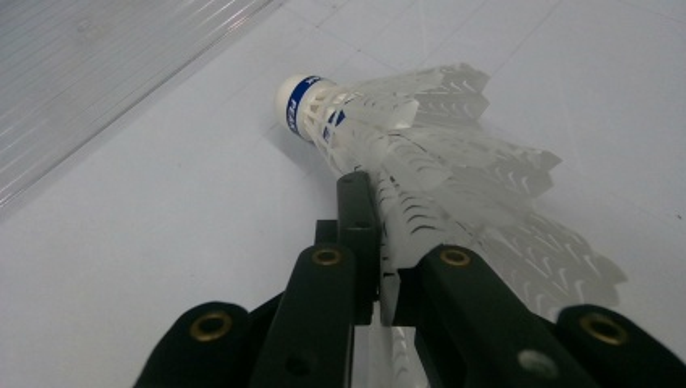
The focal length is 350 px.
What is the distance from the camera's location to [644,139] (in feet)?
0.464

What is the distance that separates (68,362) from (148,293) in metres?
0.034

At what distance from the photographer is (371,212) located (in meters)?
0.088

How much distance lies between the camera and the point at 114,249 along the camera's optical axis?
14.3 centimetres

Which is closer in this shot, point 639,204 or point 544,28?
point 639,204

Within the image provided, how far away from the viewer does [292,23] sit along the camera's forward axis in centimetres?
19.3

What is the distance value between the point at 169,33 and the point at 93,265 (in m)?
0.132

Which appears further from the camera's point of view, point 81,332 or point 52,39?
point 52,39

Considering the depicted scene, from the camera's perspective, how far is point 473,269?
0.069 m

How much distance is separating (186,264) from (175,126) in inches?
2.76

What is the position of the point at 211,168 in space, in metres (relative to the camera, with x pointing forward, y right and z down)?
(0.156, -0.058, -0.011)

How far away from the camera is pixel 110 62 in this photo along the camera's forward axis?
0.626 ft

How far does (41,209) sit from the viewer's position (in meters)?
0.155

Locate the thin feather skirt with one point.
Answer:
(453, 170)

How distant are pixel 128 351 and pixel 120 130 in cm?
10.4

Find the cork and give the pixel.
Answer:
(293, 96)

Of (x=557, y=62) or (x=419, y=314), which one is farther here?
(x=557, y=62)

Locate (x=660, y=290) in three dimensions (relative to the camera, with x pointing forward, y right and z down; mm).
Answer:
(117, 106, 32)

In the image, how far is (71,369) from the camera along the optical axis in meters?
0.124
